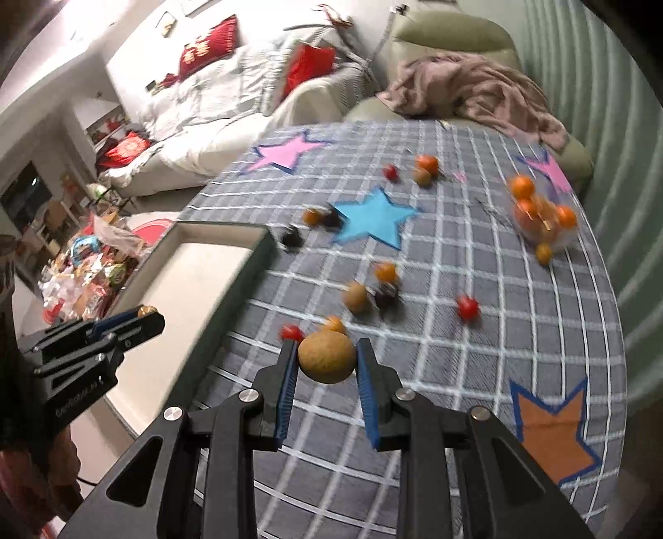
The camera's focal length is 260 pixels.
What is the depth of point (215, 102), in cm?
146.9
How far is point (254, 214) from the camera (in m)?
0.387
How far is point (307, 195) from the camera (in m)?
0.387
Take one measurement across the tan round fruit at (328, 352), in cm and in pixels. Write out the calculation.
Real size ≈ 2.5 cm
Opposite edges: (320, 382), (334, 330)
Apparent size = √((334 - 320)² + (382 - 330)²) = 54 px
